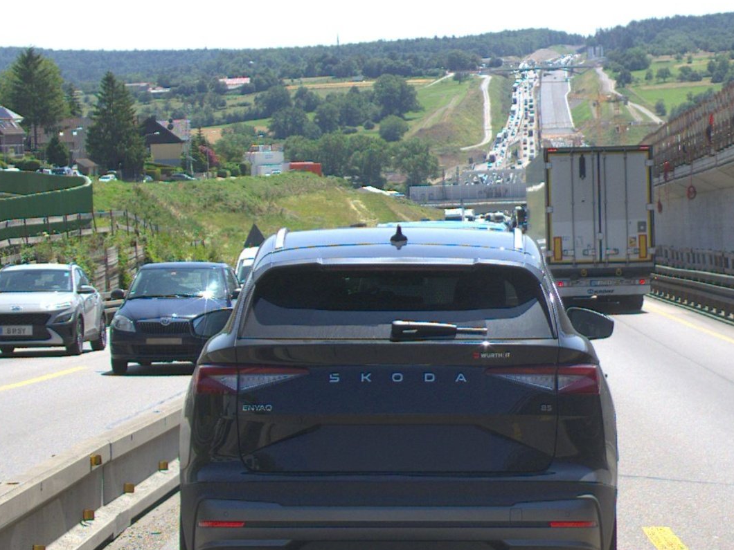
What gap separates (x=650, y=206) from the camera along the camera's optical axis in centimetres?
5610

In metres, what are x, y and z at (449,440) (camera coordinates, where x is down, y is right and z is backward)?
(0.62, 0.31, -8.95)

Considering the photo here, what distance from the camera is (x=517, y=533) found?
8.84 metres

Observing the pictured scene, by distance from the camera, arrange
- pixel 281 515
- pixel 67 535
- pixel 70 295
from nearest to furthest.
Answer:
pixel 281 515
pixel 67 535
pixel 70 295

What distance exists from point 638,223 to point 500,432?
156 ft

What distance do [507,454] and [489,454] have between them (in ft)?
0.28

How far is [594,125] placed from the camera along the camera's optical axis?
55.9 m

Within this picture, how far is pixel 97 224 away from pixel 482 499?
199ft

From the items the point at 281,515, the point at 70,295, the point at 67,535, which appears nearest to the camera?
the point at 281,515

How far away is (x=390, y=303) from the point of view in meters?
9.04

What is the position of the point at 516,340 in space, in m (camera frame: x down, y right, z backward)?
(0.25, 0.56, -8.92)

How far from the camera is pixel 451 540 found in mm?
8790

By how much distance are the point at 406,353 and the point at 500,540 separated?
0.78 m

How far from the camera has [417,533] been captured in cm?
882

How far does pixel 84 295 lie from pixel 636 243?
66.5 feet

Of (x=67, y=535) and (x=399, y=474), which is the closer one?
(x=399, y=474)

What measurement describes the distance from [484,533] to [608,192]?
157 feet

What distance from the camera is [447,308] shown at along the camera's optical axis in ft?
30.0

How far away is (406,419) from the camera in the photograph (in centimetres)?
887

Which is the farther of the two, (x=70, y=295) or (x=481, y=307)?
(x=70, y=295)

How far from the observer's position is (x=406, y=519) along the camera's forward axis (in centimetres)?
890

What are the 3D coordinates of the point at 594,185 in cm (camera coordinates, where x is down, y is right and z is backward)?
(-212, 540, -5615)

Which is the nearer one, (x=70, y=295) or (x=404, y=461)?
(x=404, y=461)
